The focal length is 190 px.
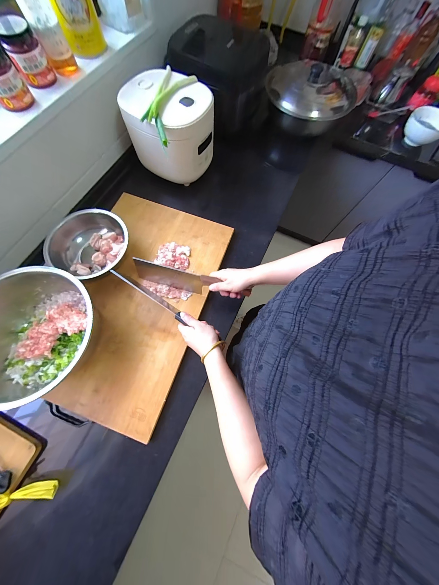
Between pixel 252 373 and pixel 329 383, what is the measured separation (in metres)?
0.104

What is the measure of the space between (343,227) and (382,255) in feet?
4.285

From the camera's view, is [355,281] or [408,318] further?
[355,281]

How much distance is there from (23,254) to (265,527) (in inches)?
31.07

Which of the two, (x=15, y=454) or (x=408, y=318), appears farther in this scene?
(x=15, y=454)

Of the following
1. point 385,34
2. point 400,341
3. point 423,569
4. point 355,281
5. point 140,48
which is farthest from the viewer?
point 385,34

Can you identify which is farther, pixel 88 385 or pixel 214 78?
pixel 214 78

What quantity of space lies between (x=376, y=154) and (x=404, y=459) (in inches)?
42.24

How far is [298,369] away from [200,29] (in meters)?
0.983

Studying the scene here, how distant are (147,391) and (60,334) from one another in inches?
9.58

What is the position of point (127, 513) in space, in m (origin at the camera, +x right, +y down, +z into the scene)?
(-0.186, 0.448, 0.394)

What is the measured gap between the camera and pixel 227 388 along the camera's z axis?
0.328m

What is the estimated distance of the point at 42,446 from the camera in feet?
1.423

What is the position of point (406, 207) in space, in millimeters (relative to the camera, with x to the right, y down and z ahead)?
(214, -97, 222)

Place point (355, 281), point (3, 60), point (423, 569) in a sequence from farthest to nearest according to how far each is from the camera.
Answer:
point (3, 60) → point (355, 281) → point (423, 569)

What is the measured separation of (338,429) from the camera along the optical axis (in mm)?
154

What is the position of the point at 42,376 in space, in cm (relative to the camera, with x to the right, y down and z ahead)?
(-39.8, 18.9, 43.5)

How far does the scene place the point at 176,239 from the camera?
0.585 meters

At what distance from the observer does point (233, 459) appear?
0.285 metres

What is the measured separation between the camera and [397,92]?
2.505 feet

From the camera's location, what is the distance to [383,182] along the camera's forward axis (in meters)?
0.995

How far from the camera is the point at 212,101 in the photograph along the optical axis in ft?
1.702

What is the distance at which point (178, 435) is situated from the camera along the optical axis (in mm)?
449
